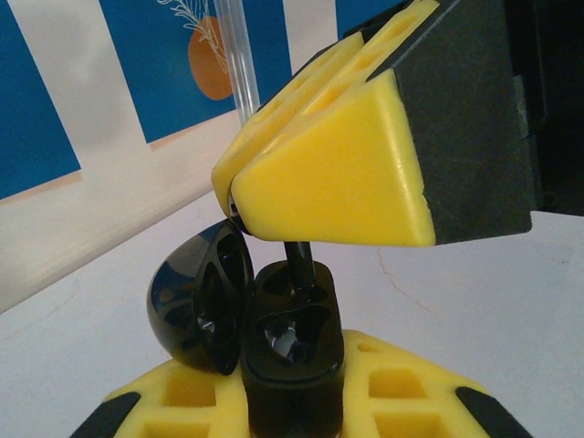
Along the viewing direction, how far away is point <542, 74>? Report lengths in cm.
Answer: Around 8.4 centimeters.
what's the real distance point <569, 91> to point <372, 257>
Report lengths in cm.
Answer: Around 38.5 centimeters.
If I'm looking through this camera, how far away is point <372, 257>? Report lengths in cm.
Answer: Around 45.8 centimeters.
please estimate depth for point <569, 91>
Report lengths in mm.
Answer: Around 84 millimeters.
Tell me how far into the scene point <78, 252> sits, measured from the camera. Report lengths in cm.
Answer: Around 56.5 centimeters.
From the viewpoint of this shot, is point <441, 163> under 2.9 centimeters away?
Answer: Nope.
